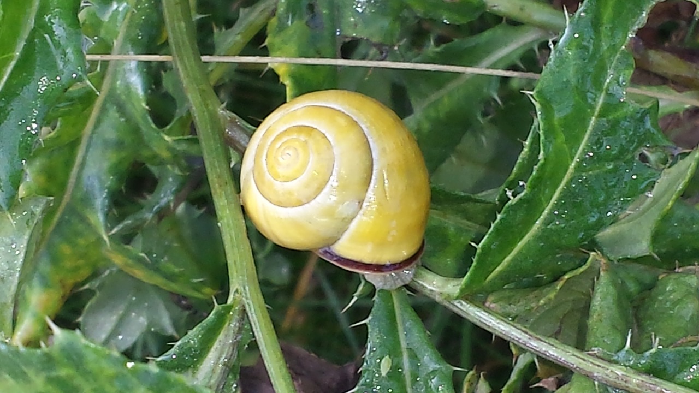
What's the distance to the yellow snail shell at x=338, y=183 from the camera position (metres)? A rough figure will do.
0.12 metres
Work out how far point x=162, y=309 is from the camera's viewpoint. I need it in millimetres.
149 millimetres
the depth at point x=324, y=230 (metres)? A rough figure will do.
0.12 metres
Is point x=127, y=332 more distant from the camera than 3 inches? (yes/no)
yes
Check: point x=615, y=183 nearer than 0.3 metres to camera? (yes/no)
yes
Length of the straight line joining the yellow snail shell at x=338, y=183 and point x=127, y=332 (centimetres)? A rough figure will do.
4 centimetres
